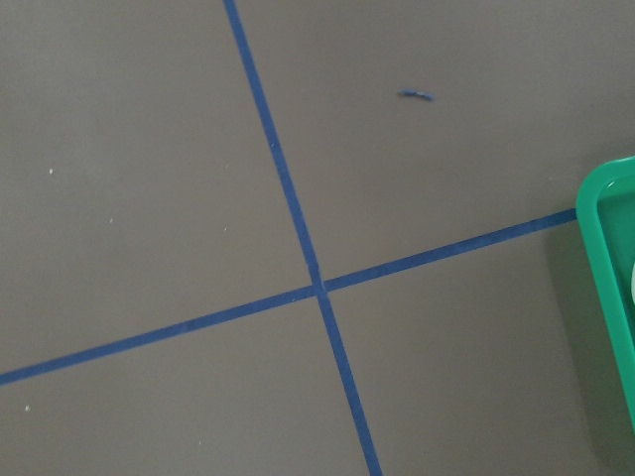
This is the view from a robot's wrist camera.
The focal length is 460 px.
Q1. distance camera the spot at pixel <553, 415>
(Unit: inches)
A1. around 14.4 inches

Q2. distance camera the spot at pixel <345, 209>
(Unit: inches)
A2. around 15.4 inches

Q3. distance camera the spot at pixel <45, 54>
(Unit: inches)
A3. around 16.9 inches

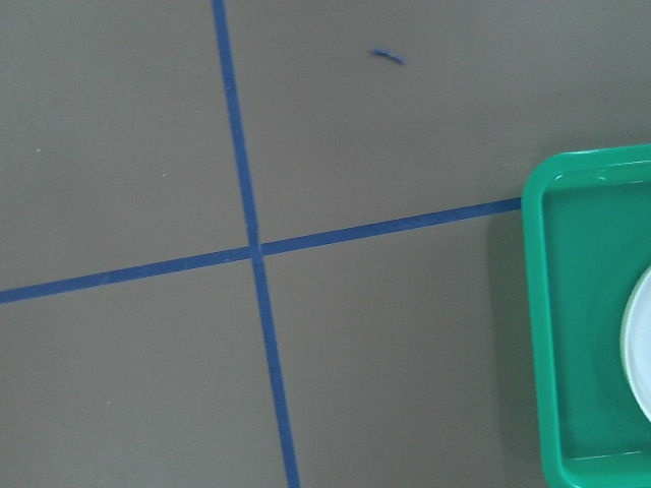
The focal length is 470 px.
Q4. distance camera the spot at pixel <248, 92>
(Unit: inches)
A4. around 15.1 inches

Q5. distance camera the spot at pixel <354, 41>
(Unit: inches)
A5. around 15.0 inches

Q6. distance camera the spot at pixel <402, 330>
(Unit: inches)
A6. around 15.1 inches

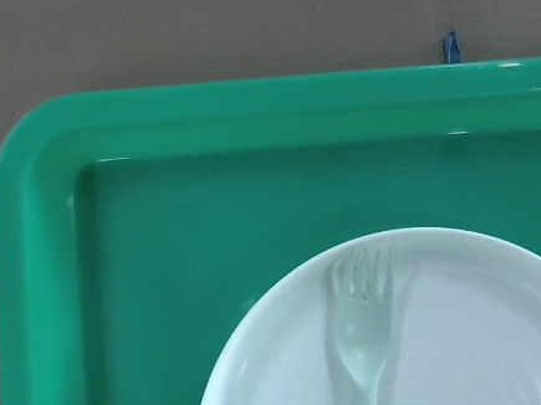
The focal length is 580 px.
Q7. distance camera the spot at pixel <263, 60>
(Unit: inches)
A7. around 10.2 inches

Q8. distance camera the spot at pixel <295, 321>
(Unit: inches)
A8. around 9.6 inches

Q9. distance camera the spot at pixel <256, 312>
(Unit: inches)
A9. around 9.1 inches

